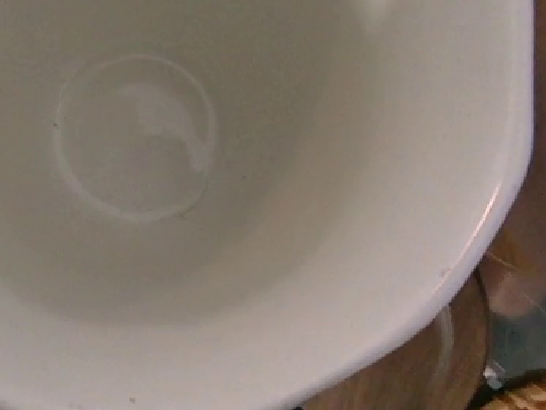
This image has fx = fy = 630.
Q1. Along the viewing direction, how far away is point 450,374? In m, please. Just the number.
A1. 0.183

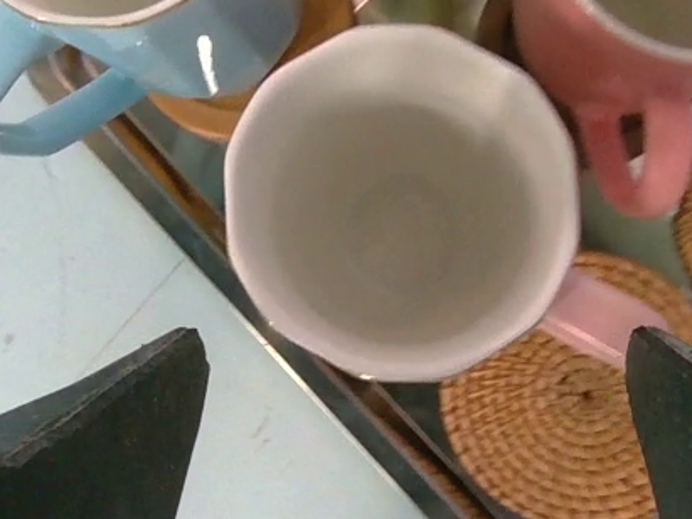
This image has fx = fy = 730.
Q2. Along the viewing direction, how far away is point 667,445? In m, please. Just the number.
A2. 0.121

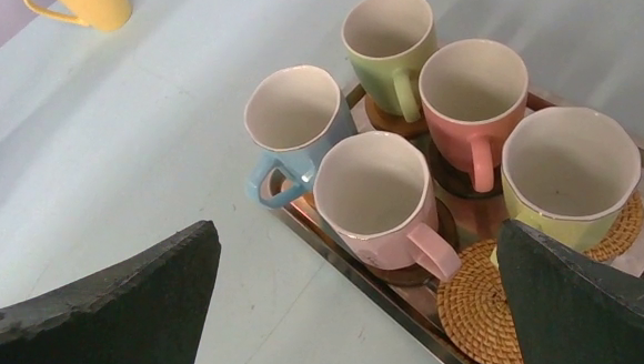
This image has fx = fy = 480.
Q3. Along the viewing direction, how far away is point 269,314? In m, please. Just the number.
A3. 0.437

